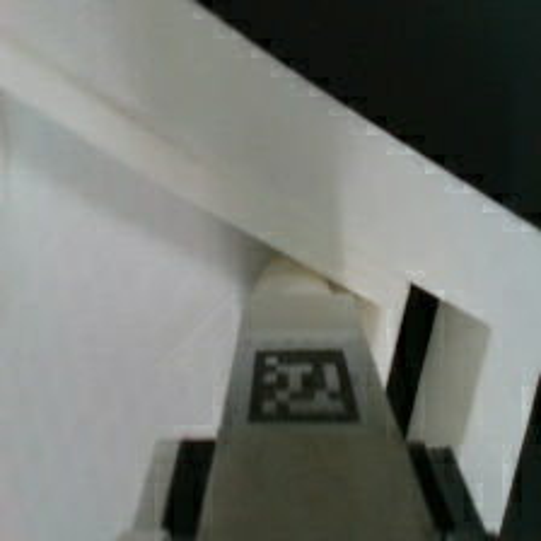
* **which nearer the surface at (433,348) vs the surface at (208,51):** the surface at (208,51)
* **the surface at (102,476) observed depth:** 141 millimetres
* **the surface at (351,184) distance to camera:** 107 millimetres
